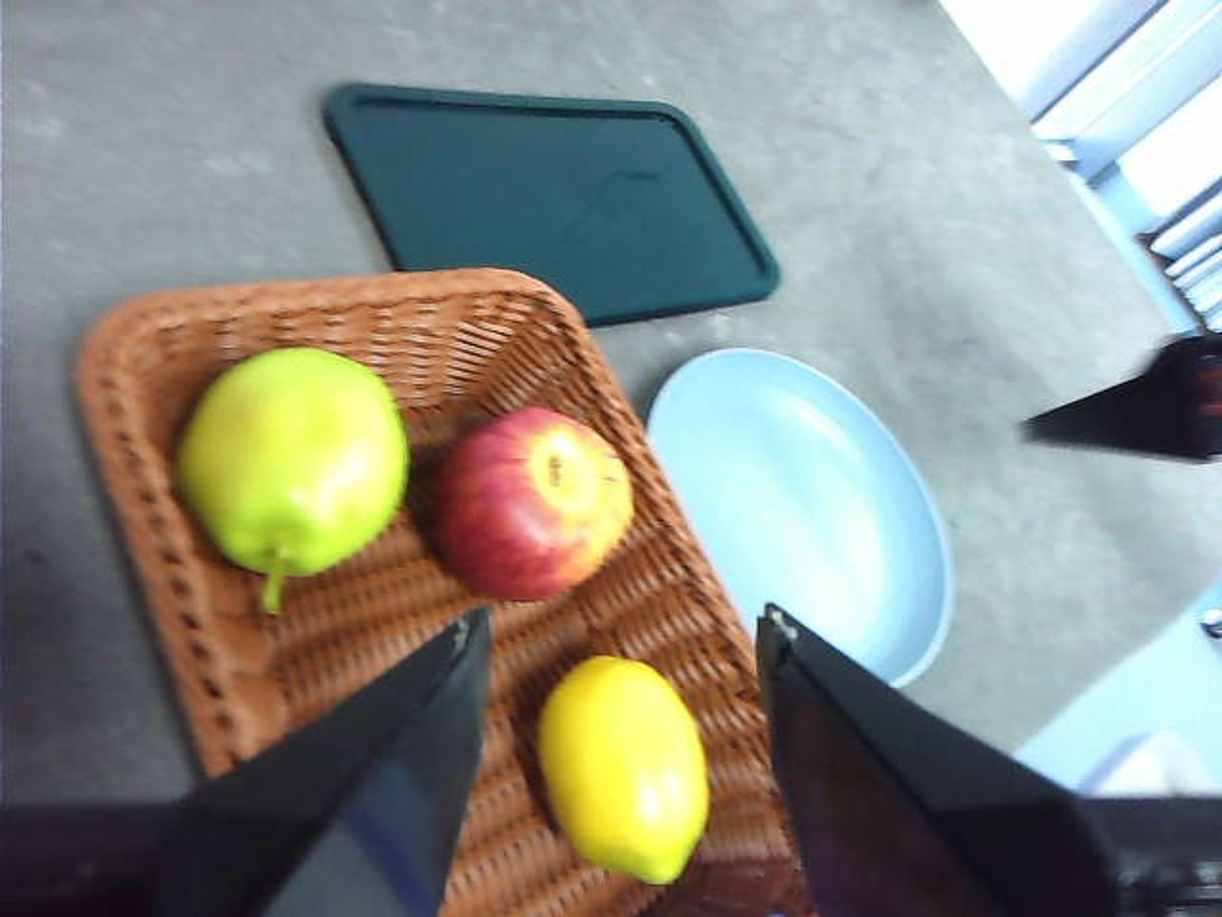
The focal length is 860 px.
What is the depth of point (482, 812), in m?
0.326
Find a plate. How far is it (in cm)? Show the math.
Position in the image: (808, 505)
Opposite edges: (728, 350), (902, 684)
Size in pixels = sqrt((902 - 728)^2 + (684 - 350)^2) = 377 px
Physical size ≈ 20.2 cm
Depth = focal length * physical size / size in pixels = 860 * 20.2 / 377 = 46.1 cm
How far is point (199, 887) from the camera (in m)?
0.058
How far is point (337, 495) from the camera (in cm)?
28.0
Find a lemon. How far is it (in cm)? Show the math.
Position in the image: (621, 753)
Opposite edges: (548, 791), (703, 750)
Size in pixels = sqrt((703 - 548)^2 + (791 - 750)^2) = 160 px
Physical size ≈ 5.7 cm
Depth = focal length * physical size / size in pixels = 860 * 5.7 / 160 = 30.6 cm
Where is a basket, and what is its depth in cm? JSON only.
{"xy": [468, 344], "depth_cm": 38.9}
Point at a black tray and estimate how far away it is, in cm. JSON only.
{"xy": [604, 199], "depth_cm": 54.0}
